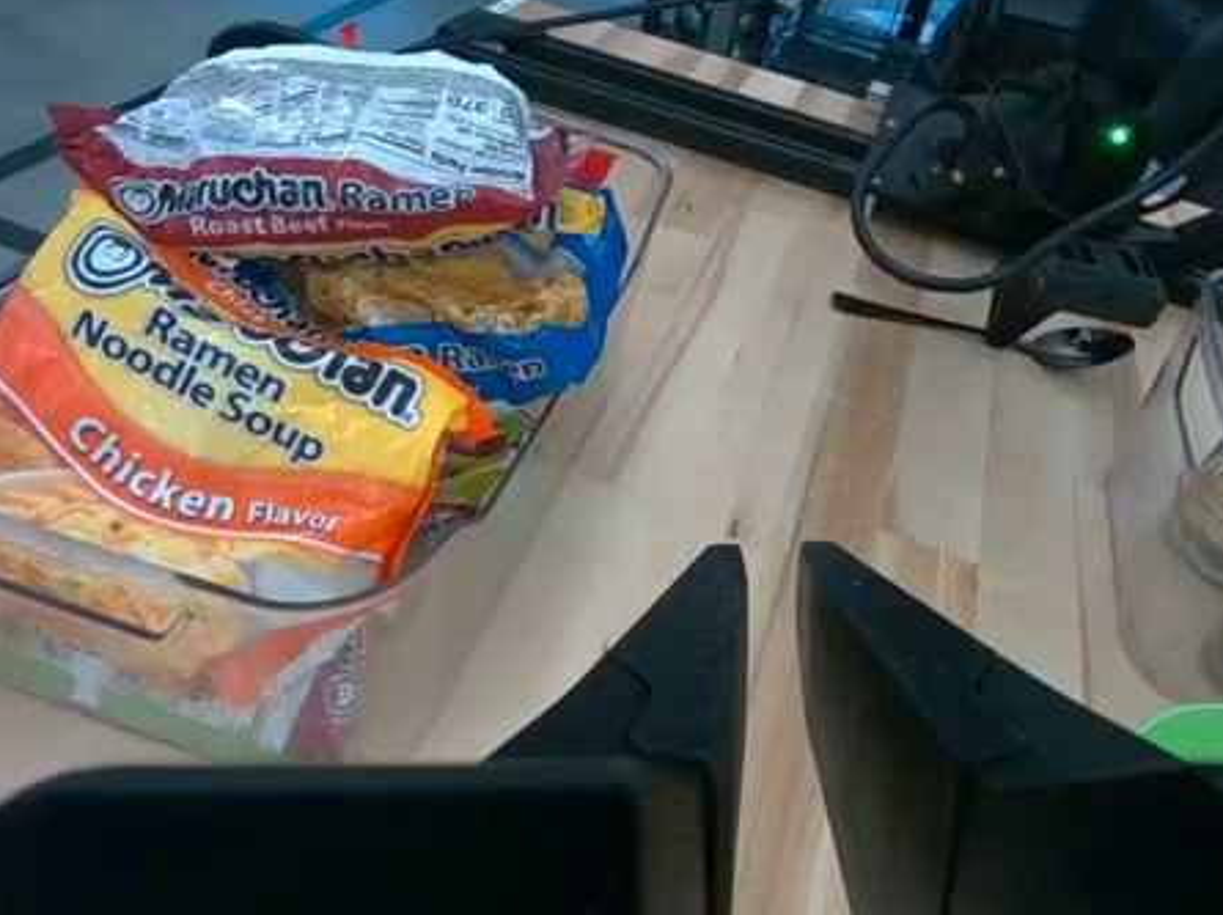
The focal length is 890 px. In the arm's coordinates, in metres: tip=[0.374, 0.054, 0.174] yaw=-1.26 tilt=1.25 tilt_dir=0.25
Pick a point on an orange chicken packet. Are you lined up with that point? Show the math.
Orange chicken packet: pixel (202, 408)
Spot straight below the gripper: below the picture
Gap right in the picture ≈ -0.127 m
Gap up in the picture ≈ 0.106 m
Picture right, in the arm's axes = (cos(yaw), sin(yaw)) = (cos(-1.26), sin(-1.26)) = (0.306, -0.952)
Picture up, in the arm's axes = (-sin(yaw), cos(yaw)) = (0.952, 0.306)
Move = gap right × picture right + gap up × picture up = -0.127 × (0.306, -0.952) + 0.106 × (0.952, 0.306) = (0.062, 0.153) m
Goal = tip + move = (0.374, 0.054) + (0.062, 0.153) = (0.436, 0.207) m
Distance to move = √(0.062² + 0.153²) = 0.165 m
Lined up (within 0.02 m)? 0.165 ≥ 0.02, so no
